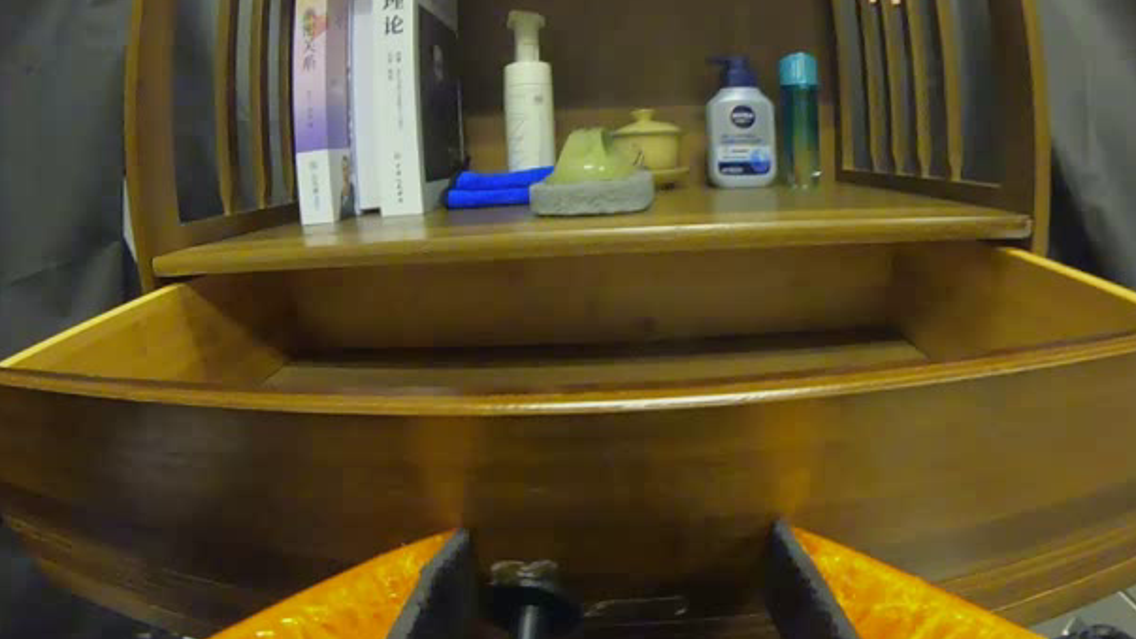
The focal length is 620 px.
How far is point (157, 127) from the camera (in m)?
0.29
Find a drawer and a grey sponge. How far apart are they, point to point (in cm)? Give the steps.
Drawer: pixel (927, 396), depth ≈ 13.3 cm
Grey sponge: pixel (560, 198), depth ≈ 36.9 cm
Gap in the image plane ≈ 14.8 cm
Depth gap = 36.9 - 13.3 = 23.6 cm
Straight-line distance = √(gap in the image plane² + depth gap²) = √(14.8² + 23.6²) = 27.9 cm
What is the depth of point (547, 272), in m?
0.45
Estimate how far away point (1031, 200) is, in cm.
29.1
